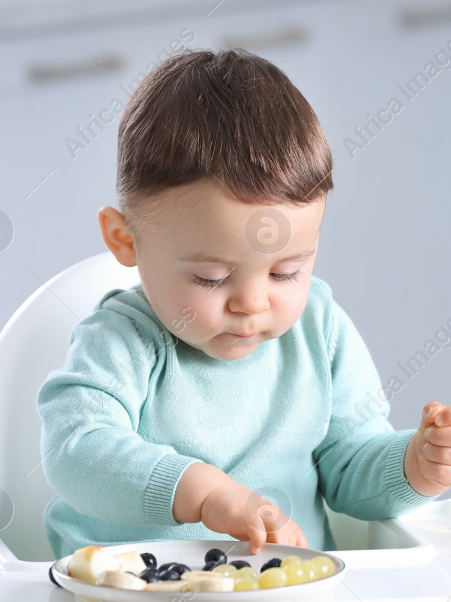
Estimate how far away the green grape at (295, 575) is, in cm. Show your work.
Edge pixels: (286, 576), (308, 571)
Actual size ≈ 1.7 cm
Apparent size = √((308 − 286)² + (576 − 571)²) = 23 px
Focal length ≈ 3270 px
Depth = focal length × actual size / apparent size = 3270 × 1.7 / 23 = 241.7 cm
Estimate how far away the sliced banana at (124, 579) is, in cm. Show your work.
Edge pixels: (99, 576), (147, 584)
Actual size ≈ 3.5 cm
Apparent size = √((147 − 99)² + (584 − 576)²) = 49 px
Depth = focal length × actual size / apparent size = 3270 × 3.5 / 49 = 233.6 cm
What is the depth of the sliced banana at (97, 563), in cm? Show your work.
Edge pixels: (66, 566), (121, 566)
Actual size ≈ 3.9 cm
Apparent size = 121 − 66 = 55 px
Depth = focal length × actual size / apparent size = 3270 × 3.9 / 55 = 231.9 cm
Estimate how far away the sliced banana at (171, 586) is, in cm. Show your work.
Edge pixels: (145, 586), (190, 586)
Actual size ≈ 3.2 cm
Apparent size = 190 − 145 = 45 px
Depth = focal length × actual size / apparent size = 3270 × 3.2 / 45 = 232.5 cm
